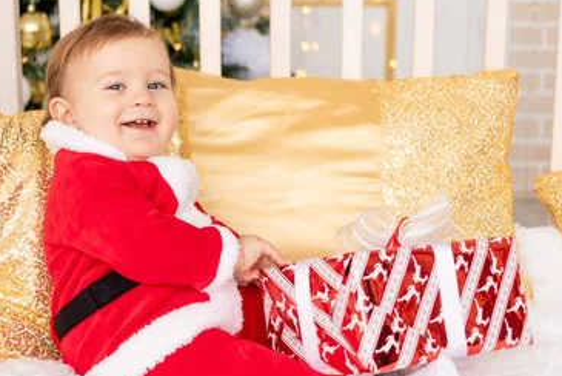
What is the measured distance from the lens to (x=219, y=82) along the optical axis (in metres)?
1.21

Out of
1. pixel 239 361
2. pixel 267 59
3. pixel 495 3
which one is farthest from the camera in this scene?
pixel 267 59

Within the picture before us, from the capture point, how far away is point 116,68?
102 centimetres

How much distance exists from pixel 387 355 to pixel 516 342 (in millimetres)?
153

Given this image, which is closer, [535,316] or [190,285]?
[190,285]

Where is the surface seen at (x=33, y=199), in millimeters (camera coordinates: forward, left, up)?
(1043, 301, -14)

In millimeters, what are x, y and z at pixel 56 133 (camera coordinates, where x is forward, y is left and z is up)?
(1011, 264, 64)

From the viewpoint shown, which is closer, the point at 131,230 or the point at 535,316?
the point at 131,230

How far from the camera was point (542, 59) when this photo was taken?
108 inches

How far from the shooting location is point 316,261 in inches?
37.9

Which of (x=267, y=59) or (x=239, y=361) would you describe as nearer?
(x=239, y=361)

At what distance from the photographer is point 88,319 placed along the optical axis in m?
0.93

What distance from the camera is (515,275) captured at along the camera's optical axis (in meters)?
0.99

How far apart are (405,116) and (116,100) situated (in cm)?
40

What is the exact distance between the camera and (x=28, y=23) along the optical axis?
1870mm

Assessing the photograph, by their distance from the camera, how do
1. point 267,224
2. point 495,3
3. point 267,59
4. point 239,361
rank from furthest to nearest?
point 267,59 → point 495,3 → point 267,224 → point 239,361

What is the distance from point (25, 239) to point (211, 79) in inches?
13.8

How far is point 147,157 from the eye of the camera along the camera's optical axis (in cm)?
104

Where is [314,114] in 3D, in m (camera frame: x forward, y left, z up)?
(1.18, -0.05, 0.10)

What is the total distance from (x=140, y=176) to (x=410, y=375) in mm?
371

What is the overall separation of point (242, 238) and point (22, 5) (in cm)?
118

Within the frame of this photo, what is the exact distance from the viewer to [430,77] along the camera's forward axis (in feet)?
4.05

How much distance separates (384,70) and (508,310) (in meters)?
1.83
